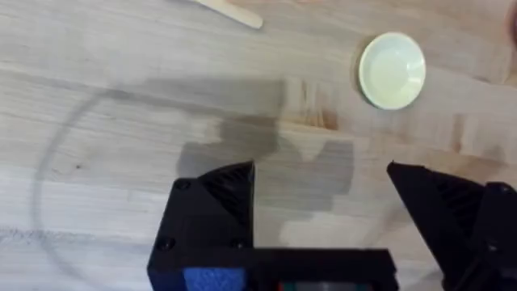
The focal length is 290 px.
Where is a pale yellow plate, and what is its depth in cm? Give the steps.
Pixel: (392, 65)
Opposite edges: (392, 32), (392, 109)
Apparent span = 109 − 32 = 77 px
Physical span ≈ 8.1 cm
Distance = focal length × physical span ÷ apparent span = 290 × 8.1 ÷ 77 = 30.5 cm
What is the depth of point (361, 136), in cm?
32.9
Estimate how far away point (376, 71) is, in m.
0.320
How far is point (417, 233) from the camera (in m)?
0.358
